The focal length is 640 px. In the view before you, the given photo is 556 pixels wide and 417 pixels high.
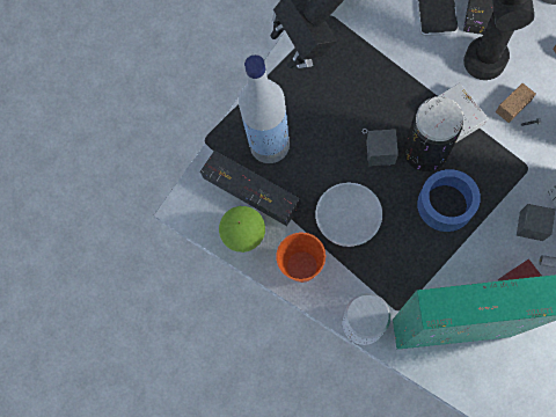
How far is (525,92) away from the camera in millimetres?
1210

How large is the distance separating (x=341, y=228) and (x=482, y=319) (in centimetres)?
39.4

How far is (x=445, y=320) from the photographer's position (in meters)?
0.833

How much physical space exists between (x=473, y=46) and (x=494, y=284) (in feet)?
1.879

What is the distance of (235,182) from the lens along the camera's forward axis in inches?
46.60

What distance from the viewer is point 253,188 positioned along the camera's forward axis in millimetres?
1178

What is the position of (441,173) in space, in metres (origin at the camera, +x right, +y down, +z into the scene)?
(0.292, -0.062, 1.153)

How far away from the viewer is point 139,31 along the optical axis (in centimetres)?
220.0

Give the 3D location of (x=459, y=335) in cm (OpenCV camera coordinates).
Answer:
(27.4, 19.2, 96.4)

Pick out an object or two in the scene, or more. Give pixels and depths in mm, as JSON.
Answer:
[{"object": "jar", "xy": [433, 133], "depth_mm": 1066}]

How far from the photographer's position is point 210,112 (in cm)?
209.3

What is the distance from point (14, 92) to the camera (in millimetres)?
2161

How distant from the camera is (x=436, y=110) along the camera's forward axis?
3.536ft
